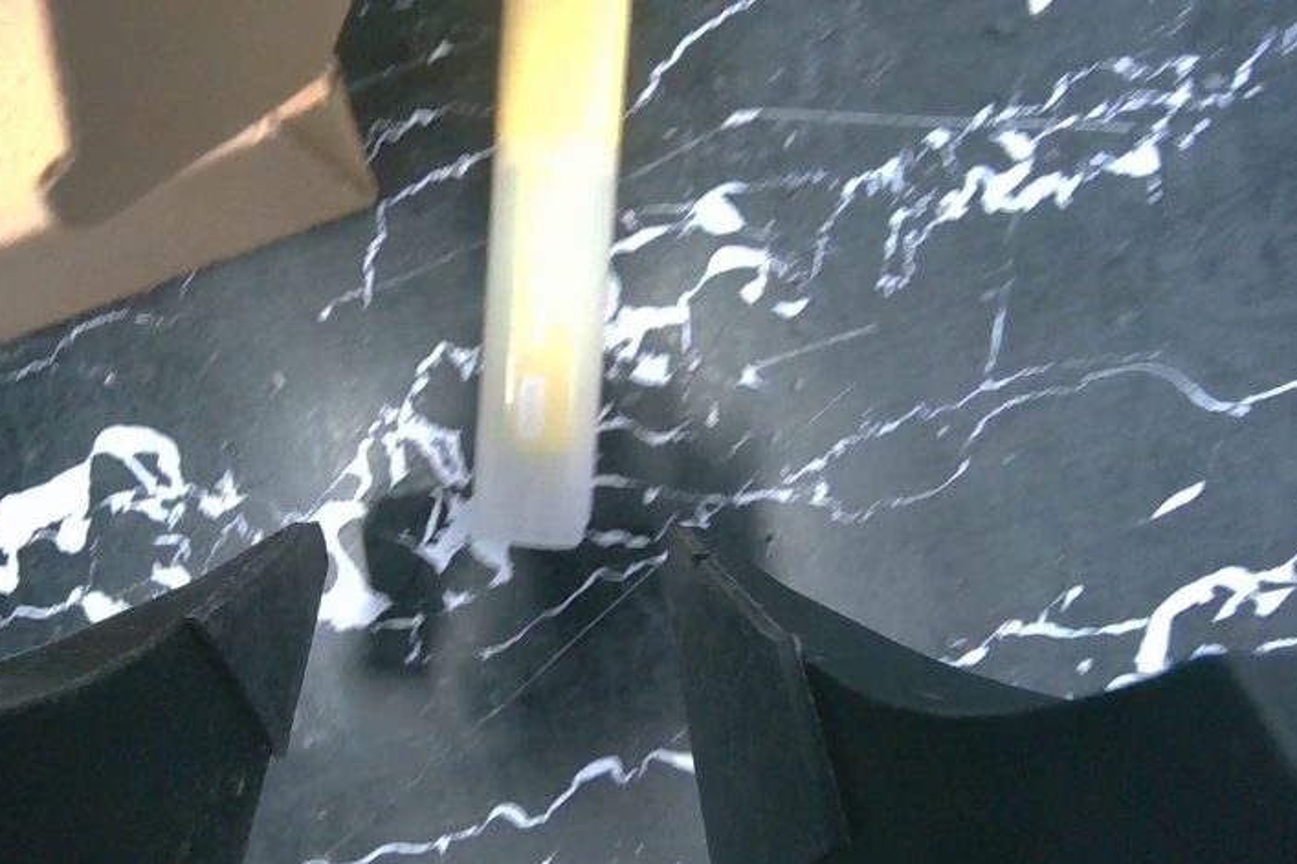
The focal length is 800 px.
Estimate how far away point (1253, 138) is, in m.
0.152
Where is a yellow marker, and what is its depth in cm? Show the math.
Pixel: (576, 188)
Edge pixels: (489, 268), (608, 275)
Apparent span = √((608 − 489)² + (275 − 268)²) = 119 px
Actual span ≈ 2.3 cm
Distance from the camera = focal length × actual span / apparent span = 800 × 2.3 / 119 = 15.5 cm
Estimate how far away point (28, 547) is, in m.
0.179
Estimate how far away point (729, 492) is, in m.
0.164
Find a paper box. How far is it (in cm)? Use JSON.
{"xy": [24, 155], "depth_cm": 17.1}
